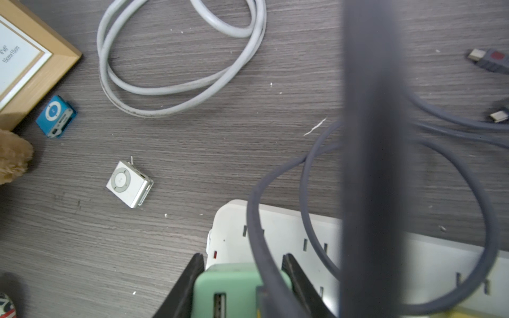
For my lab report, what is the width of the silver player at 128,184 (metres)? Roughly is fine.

0.04 m

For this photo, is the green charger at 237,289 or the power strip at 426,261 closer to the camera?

the green charger

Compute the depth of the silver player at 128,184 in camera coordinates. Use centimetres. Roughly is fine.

17 cm

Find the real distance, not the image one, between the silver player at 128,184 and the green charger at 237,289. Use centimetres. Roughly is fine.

15 cm

